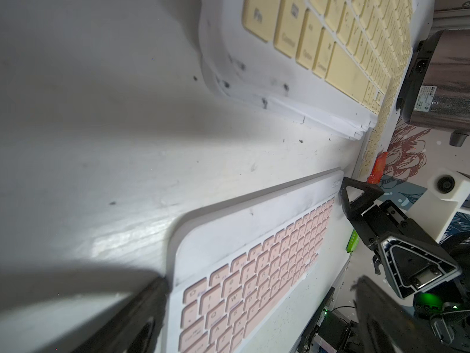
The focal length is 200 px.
| alignment offset from the gripper axis to the yellow keypad at (257, 17) | left 0 centimetres and up 10 centimetres |
| the pink-keyed keypad at (228, 302) above/below tool axis (wrist cam) | down 4 centimetres |
| the pink-keyed keypad at (228, 302) L/R of the jaws | left |
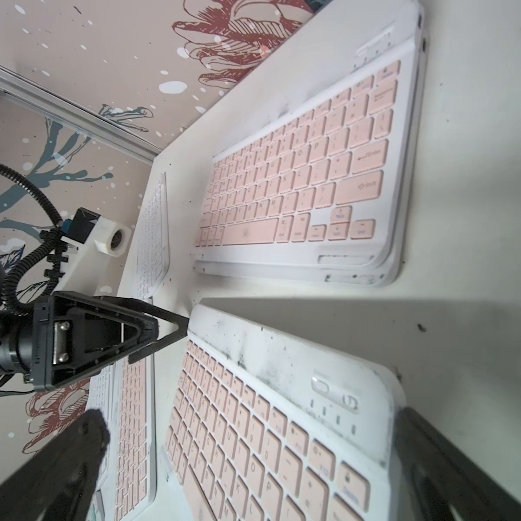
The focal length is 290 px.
| alignment offset from the gripper axis to the pink-keyed keyboard at (314, 165) | right 4 centimetres and up 5 centimetres |
